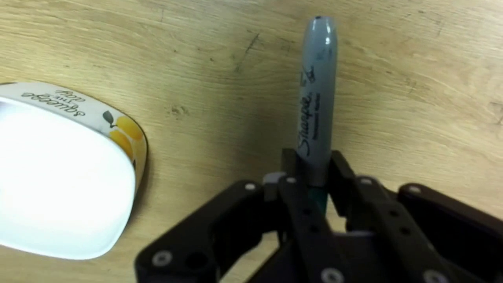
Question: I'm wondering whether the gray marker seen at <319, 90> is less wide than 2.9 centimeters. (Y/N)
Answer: Y

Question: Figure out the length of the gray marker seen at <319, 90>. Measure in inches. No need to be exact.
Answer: It's 3 inches long.

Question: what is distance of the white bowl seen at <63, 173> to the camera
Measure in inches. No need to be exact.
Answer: Somewhere near 13 inches.

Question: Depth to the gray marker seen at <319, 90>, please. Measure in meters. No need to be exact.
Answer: Somewhere near 0.14 meters.

